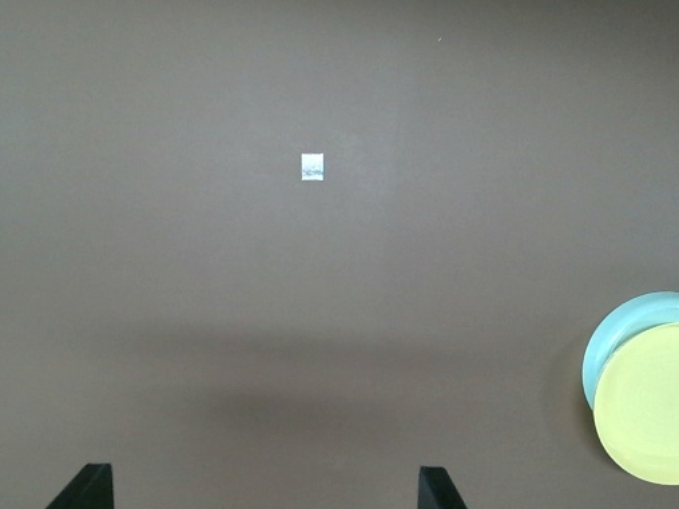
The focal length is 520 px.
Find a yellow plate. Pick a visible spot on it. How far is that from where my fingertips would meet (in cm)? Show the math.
Where the fingertips would meet: pixel (267, 478), depth ≈ 16.4 cm
Yellow plate: pixel (659, 393), depth ≈ 57.5 cm
Forward = object depth - fingertip depth = 57.5 - 16.4 = 41.1 cm
Right of the fingertips ≈ 41.4 cm
Down from the fingertips ≈ 6.2 cm
Straight-line distance = √(forward² + right² + down²) = √(41.1² + 41.4² + 6.2²) = 58.7 cm
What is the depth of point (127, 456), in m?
0.615
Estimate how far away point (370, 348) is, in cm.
59.8
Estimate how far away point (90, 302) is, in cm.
59.8
